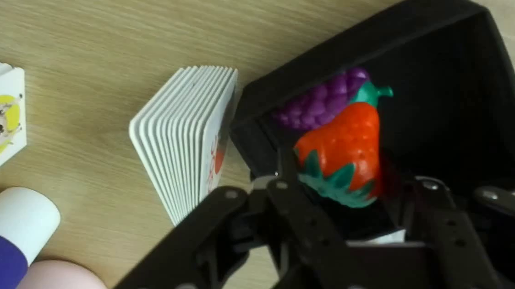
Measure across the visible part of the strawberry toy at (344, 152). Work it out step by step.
Real size ≈ 3.6 cm
Edges: (297, 154), (378, 151)
Apparent size = √((378 − 297)² + (154 − 151)²) = 81 px
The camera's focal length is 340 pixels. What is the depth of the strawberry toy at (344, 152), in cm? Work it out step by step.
Distance from the camera = focal length × real size ÷ apparent size = 340 × 3.6 ÷ 81 = 15.1 cm
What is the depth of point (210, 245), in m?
0.10
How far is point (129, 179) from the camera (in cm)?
34.4
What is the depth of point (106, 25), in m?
0.26
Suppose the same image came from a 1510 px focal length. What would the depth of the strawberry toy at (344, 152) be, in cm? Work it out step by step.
Distance from the camera = focal length × real size ÷ apparent size = 1510 × 3.6 ÷ 81 = 67.1 cm
